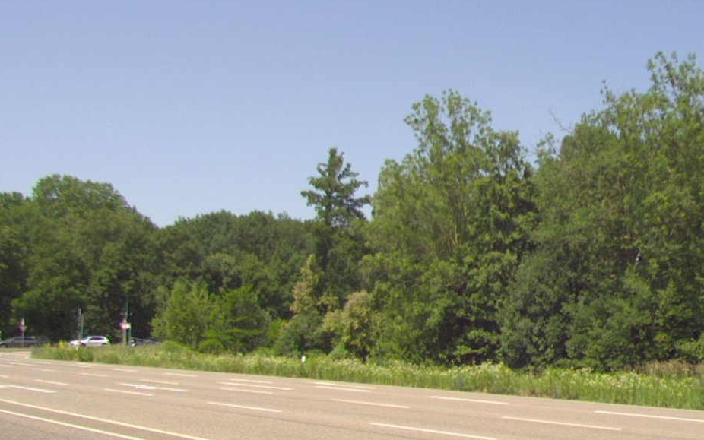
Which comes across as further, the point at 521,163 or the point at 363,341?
the point at 363,341

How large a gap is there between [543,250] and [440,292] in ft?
21.4

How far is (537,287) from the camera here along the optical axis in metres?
36.8

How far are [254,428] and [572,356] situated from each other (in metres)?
25.1

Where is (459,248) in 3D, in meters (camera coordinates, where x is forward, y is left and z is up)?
(43.74, -6.27, -1.57)

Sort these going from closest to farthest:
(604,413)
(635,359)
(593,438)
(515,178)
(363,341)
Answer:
(593,438), (604,413), (635,359), (515,178), (363,341)

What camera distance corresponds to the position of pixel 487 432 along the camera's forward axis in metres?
12.8

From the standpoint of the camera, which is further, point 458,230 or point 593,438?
point 458,230

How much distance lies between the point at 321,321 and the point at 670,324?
4808cm

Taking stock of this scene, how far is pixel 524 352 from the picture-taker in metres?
36.6

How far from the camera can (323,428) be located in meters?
12.8

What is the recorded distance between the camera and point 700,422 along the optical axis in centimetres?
1612

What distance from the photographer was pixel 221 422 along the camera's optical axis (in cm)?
1375

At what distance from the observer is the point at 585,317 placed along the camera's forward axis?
1341 inches

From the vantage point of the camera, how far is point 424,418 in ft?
51.3

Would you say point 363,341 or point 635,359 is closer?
point 635,359

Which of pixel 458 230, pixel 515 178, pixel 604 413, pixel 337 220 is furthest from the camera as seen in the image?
pixel 337 220

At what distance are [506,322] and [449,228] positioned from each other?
692 cm

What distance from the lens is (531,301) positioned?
119 ft

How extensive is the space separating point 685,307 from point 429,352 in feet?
53.4

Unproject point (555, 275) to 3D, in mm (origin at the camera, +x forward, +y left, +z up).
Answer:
(36310, -9988, -2571)

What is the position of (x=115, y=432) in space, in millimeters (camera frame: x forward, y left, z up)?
(11966, 3496, -3118)

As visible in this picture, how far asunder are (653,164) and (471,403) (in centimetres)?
1646
